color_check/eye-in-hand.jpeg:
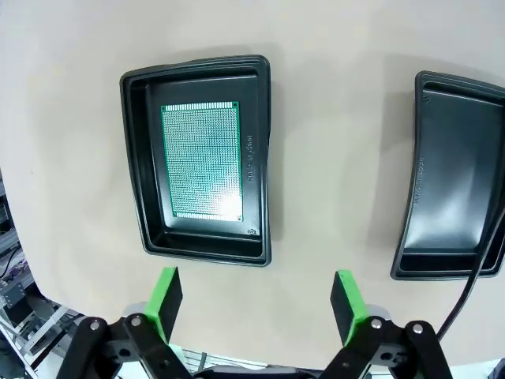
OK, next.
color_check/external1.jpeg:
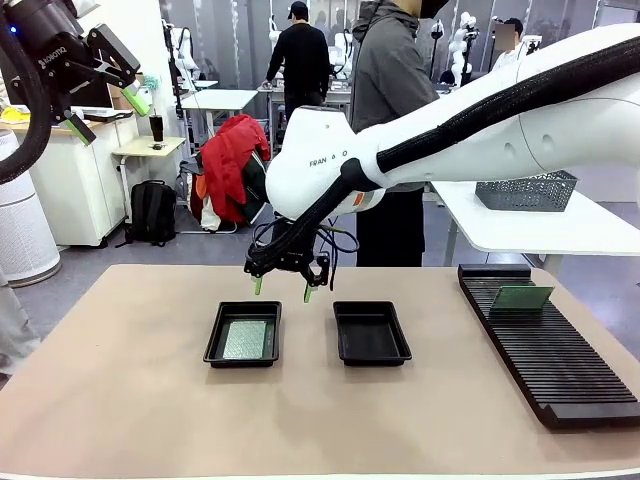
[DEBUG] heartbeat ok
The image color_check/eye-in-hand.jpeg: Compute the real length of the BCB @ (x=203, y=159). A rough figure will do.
12 cm
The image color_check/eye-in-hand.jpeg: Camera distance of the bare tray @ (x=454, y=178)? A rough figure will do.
23 cm
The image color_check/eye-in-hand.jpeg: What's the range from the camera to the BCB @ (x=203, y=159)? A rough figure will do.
27 cm
